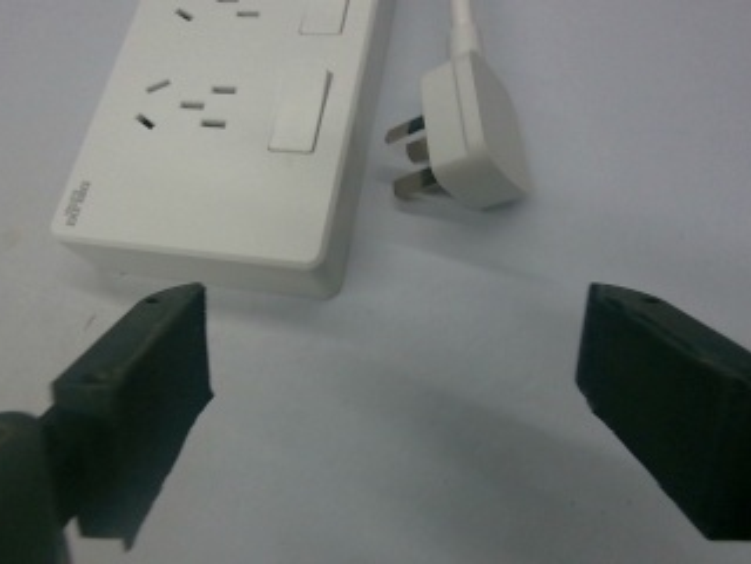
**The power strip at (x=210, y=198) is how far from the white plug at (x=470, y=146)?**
0.074 m

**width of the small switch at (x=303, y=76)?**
0.013 m

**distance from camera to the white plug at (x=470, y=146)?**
0.131 m

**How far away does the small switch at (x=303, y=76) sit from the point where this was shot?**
0.157 m

